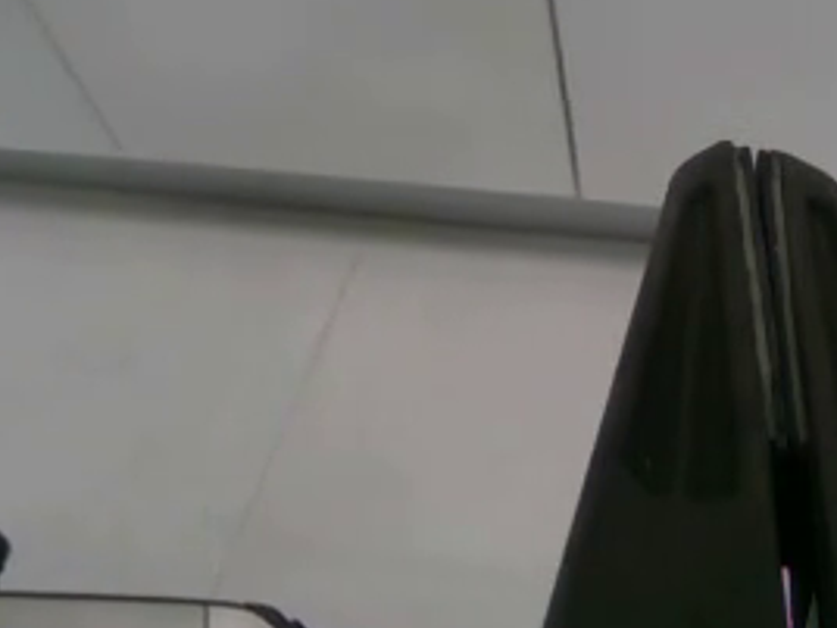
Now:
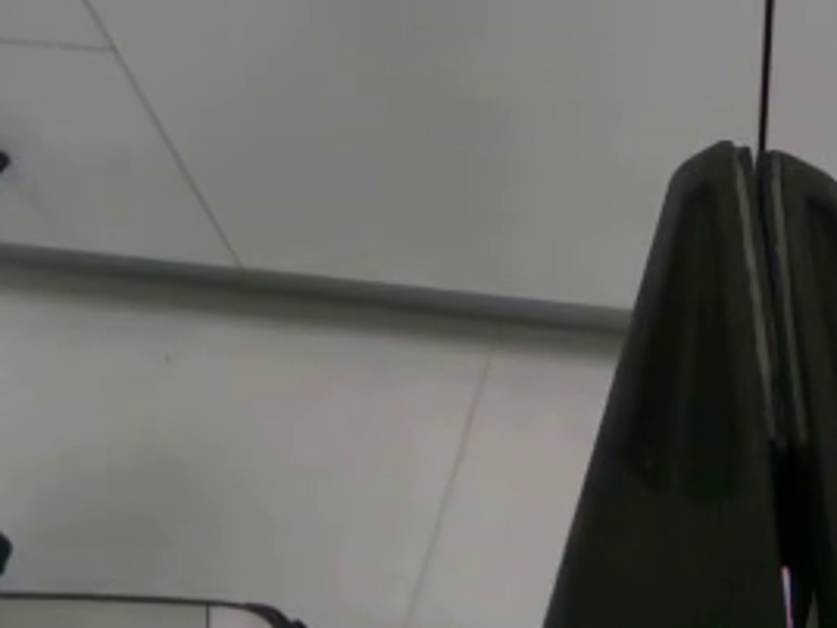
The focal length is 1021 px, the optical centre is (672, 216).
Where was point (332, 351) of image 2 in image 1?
[214, 243]
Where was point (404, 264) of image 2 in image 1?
[264, 149]
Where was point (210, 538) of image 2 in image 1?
[90, 400]
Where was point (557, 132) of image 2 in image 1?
[375, 12]
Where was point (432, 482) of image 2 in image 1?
[294, 352]
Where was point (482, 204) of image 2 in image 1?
[323, 86]
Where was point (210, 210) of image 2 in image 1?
[87, 100]
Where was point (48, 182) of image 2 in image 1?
out of view
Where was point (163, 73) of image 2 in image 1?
out of view
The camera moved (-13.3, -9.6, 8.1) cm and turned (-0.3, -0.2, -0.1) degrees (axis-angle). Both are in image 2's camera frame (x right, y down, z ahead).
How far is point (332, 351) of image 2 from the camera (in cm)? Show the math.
Same point in image 1: (214, 243)
Lens distortion: small
With the camera's turn undone = (214, 243) rotated by (0.3, 0.2, 0.1) degrees = (218, 237)
Parallax in x = 218 − 332 = -114 px
Pixels from centre = 218 − 672 = -454 px
Depth = (focal length × move right − pixels from centre × move ahead) / parallax = (1021 × (-13.3) − (-454) × 8.1) / (-114) = (-13579.3 − (-3677.4)) / (-114) = -9901.9 / (-114) = 86.9 cm
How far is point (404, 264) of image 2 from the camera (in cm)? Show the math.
Same point in image 1: (264, 149)
Lens distortion: small
With the camera's turn undone = (264, 149) rotated by (0.3, 0.2, 0.1) degrees = (268, 143)
Parallax in x = 268 − 404 = -136 px
Pixels from centre = 268 − 672 = -404 px
Depth = (focal length × move right − pixels from centre × move ahead) / parallax = (1021 × (-13.3) − (-404) × 8.1) / (-136) = (-13579.3 − (-3272.4)) / (-136) = -10306.9 / (-136) = 75.8 cm
